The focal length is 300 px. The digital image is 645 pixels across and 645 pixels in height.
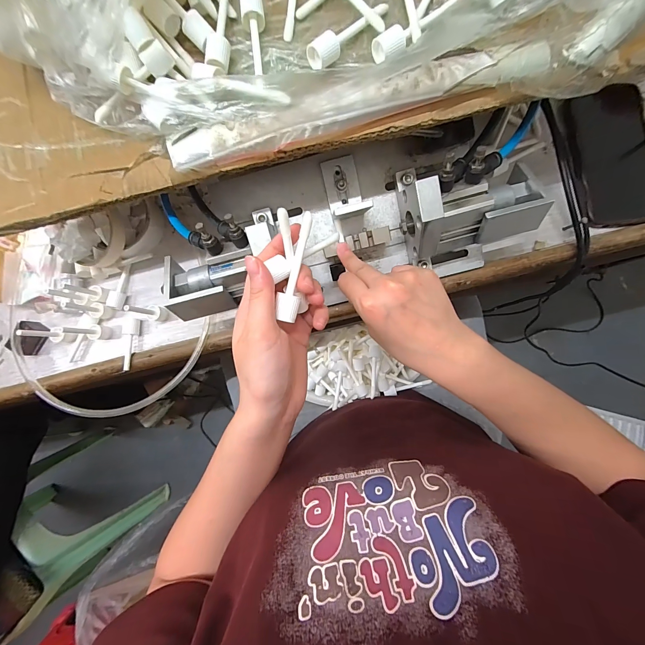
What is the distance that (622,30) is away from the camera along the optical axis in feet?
0.74

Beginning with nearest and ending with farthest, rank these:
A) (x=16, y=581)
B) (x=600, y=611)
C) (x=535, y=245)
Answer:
(x=600, y=611) → (x=535, y=245) → (x=16, y=581)

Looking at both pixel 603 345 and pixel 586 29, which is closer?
pixel 586 29

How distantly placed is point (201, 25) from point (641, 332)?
5.131 ft

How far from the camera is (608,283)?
42.90 inches

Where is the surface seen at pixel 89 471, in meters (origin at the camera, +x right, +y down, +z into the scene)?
(-0.852, 0.544, 1.111)

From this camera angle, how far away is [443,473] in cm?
22.2

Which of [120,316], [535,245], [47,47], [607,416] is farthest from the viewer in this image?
[607,416]

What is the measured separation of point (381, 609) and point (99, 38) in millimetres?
391

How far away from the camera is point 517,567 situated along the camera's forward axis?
15.9cm

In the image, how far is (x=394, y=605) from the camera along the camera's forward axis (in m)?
0.16

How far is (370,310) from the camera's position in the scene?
0.24 meters

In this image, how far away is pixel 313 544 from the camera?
0.19 meters

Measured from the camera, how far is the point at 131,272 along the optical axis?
15.75 inches

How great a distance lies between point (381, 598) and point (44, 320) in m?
0.48

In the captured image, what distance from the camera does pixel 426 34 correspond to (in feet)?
0.77

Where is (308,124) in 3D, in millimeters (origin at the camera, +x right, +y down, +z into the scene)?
(-11, -152, 233)

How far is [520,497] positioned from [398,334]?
13.2 centimetres

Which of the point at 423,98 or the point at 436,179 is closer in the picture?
the point at 423,98

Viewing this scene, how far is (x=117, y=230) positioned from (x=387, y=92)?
0.33 metres

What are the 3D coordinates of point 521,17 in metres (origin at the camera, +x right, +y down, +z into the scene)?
(0.155, -0.238, 0.237)

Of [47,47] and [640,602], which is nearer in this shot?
[640,602]

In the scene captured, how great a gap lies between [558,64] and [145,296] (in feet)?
1.55
